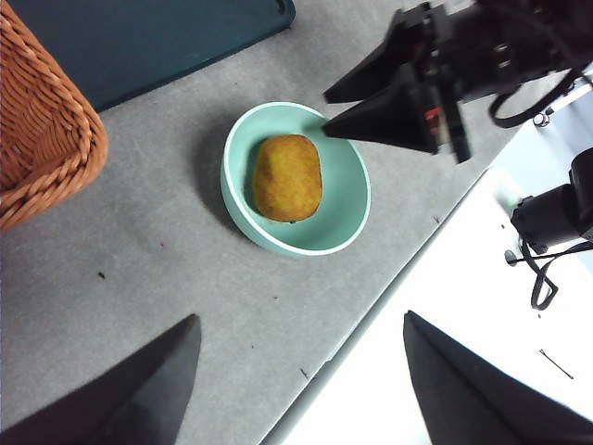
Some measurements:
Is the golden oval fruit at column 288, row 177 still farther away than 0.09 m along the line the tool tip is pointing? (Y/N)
Y
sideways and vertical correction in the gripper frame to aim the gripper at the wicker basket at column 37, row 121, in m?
0.158 m to the left / 0.039 m up
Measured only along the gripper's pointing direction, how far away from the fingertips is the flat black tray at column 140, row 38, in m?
0.263 m
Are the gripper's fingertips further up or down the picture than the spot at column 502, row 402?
up
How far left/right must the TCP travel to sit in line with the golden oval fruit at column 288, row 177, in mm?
12 mm to the left
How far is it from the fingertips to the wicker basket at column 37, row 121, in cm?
22.2 cm
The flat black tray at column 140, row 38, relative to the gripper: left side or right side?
left
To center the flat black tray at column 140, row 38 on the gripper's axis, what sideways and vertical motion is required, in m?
0.131 m to the left / 0.091 m up
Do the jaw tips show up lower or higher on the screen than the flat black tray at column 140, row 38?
lower
